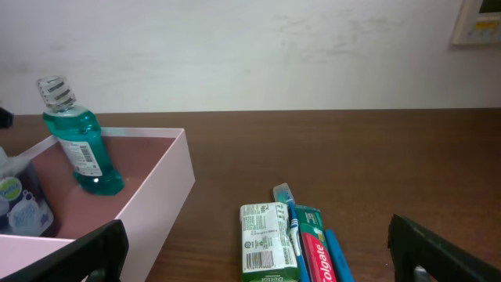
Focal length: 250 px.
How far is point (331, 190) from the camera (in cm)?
36.5
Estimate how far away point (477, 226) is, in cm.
29.5
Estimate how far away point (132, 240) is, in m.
0.234
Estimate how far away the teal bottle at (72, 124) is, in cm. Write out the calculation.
Real size ≈ 17.7 cm
Endpoints: (47, 77), (111, 194)
Apparent size = √((111 − 47)² + (194 − 77)²) = 133 px
Depth = focal length × real size / apparent size = 250 × 17.7 / 133 = 33.3 cm
